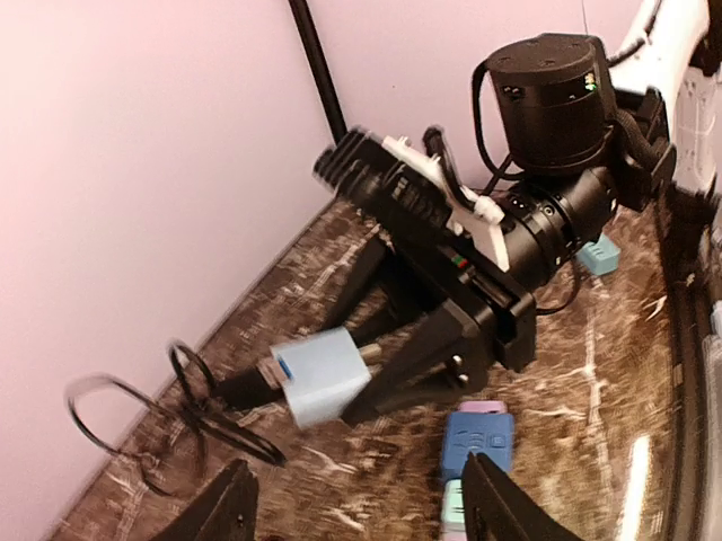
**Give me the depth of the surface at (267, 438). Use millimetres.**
436 mm

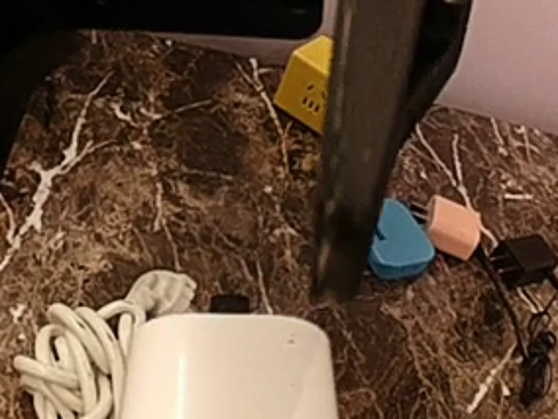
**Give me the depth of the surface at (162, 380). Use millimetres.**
75 mm

